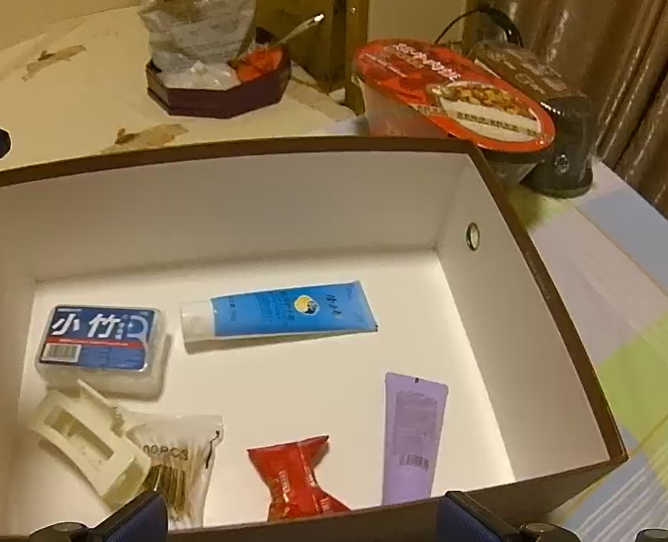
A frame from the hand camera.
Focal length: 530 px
Input: Give a pixel on the floss-pick case, and its distance along the optical axis in inches.
Output: (100, 340), 13 inches
Input: Give a pixel on a purple tube, and its distance along the optical axis in inches.
Output: (414, 441), 12 inches
Input: Between the point at (266, 512) and the point at (534, 212), what's the distance? Use inches. No need to be exact.
Output: about 15 inches
